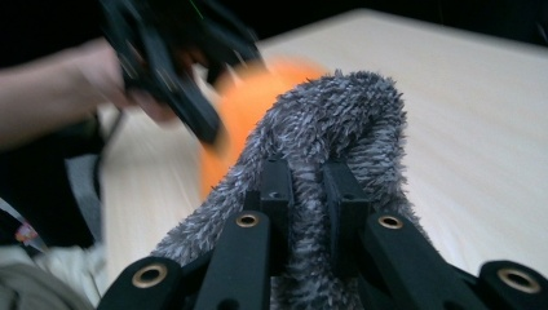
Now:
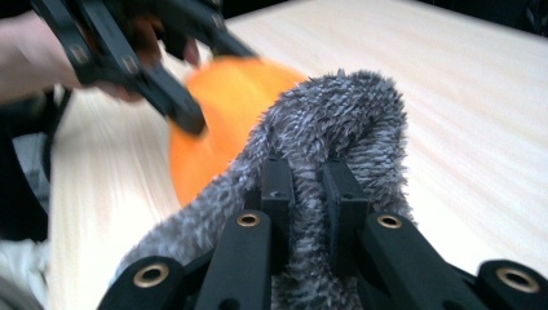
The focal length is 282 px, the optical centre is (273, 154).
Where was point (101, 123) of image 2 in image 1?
[143, 143]
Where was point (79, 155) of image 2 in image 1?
[126, 171]
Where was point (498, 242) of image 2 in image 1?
[505, 243]
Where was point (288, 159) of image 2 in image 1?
moved
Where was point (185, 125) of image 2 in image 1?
moved
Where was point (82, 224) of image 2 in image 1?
[132, 229]
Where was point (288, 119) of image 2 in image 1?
moved
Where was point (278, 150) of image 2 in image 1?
moved
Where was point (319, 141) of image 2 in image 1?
moved
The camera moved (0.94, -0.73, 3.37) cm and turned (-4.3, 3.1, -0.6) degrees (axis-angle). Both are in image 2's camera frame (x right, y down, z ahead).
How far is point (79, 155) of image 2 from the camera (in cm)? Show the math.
Match in image 1: (126, 171)
Lens distortion: small
Corrected for the turn = (126, 171) rotated by (4.3, -3.1, 0.6) degrees = (106, 148)
Disparity in x = 106 - 79 = 27 px
Pixels from centre = 106 - 273 = -167 px
Depth = (focal length × move right - pixels from centre × move ahead) / disparity = (282 × 0.94 - (-167) × 3.37) / 27 = (265.08 - (-562.79)) / 27 = 827.87 / 27 = 30.7 cm
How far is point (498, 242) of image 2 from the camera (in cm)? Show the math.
Match in image 1: (505, 243)
Lens distortion: small
Corrected for the turn = (505, 243) rotated by (4.3, -3.1, 0.6) degrees = (475, 219)
Disparity in x = 475 - 498 = -23 px
Pixels from centre = 475 - 273 = 202 px
Depth = (focal length × move right - pixels from centre × move ahead) / disparity = (282 × 0.94 - 202 × 3.37) / (-23) = (265.08 - 680.74) / (-23) = -415.66 / (-23) = 18.1 cm
